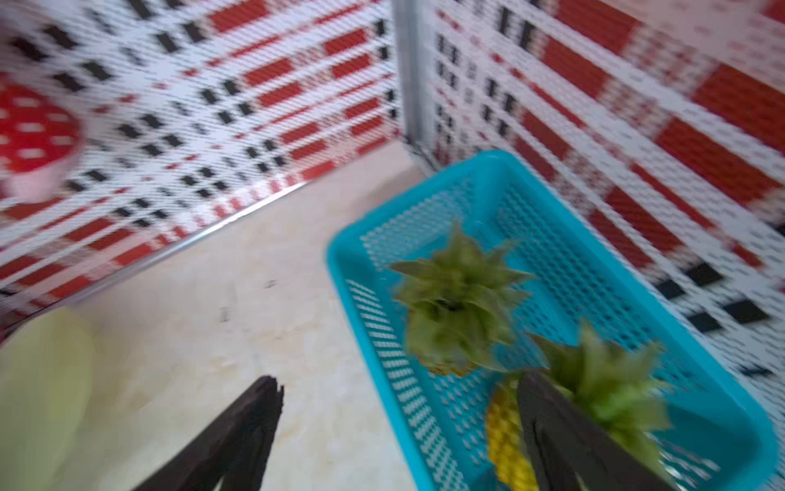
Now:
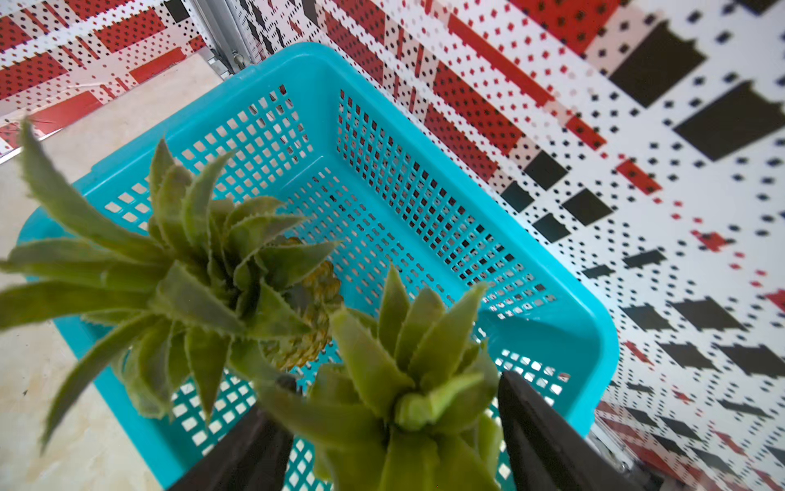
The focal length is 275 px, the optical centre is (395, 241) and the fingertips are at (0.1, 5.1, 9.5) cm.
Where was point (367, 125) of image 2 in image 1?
[530, 210]
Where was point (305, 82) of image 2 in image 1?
[486, 173]
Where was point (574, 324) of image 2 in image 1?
[726, 420]
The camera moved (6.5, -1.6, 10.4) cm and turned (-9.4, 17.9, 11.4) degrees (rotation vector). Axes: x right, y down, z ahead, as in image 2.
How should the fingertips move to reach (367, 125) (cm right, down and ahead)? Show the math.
Same point in image 1: (530, 210)
Lens distortion: small
Corrected for the turn = (530, 210) rotated by (9.4, -17.9, -11.4) degrees = (426, 151)
Parallax in x = 426 - 367 = 59 px
Pixels from centre = 426 - 395 = 31 px
Depth = (focal length * move right - pixels from centre * move ahead) / parallax = (275 * 6.5 - 31 * 10.4) / 59 = (1787.5 - 322.4) / 59 = 1465.1 / 59 = 24.8 cm
Right of the camera ≈ -2.5 cm
Down from the camera ≈ -9.8 cm
Offset = (right, down, depth) - fingertips = (-2.5, -9.8, 24.8) - (0.1, 5.1, 9.5) = (-2.6, -14.9, 15.3) cm
Would the fingertips close on that exact spot? no
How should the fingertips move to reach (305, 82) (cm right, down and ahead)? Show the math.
Same point in image 1: (486, 173)
Lens distortion: small
Corrected for the turn = (486, 173) rotated by (9.4, -17.9, -11.4) degrees = (380, 118)
Parallax in x = 380 - 305 = 75 px
Pixels from centre = 380 - 395 = -15 px
Depth = (focal length * move right - pixels from centre * move ahead) / parallax = (275 * 6.5 - (-15) * 10.4) / 75 = (1787.5 - (-156)) / 75 = 1943.5 / 75 = 25.9 cm
Right of the camera ≈ -8.5 cm
Down from the camera ≈ -14.0 cm
Offset = (right, down, depth) - fingertips = (-8.5, -14.0, 25.9) - (0.1, 5.1, 9.5) = (-8.6, -19.1, 16.4) cm
Would the fingertips close on that exact spot? no
